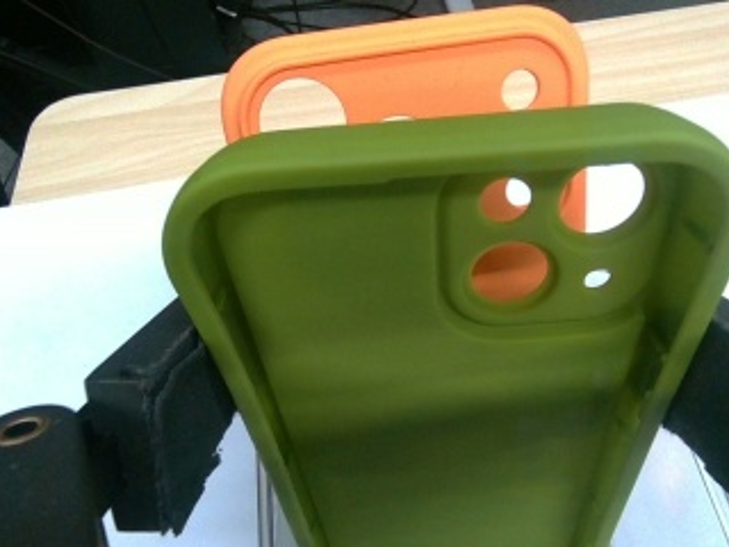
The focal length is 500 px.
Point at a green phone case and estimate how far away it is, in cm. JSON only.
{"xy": [452, 409], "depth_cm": 9.1}
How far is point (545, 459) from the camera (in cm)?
9.9
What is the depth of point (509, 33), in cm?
10.0
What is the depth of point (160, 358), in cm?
6.8
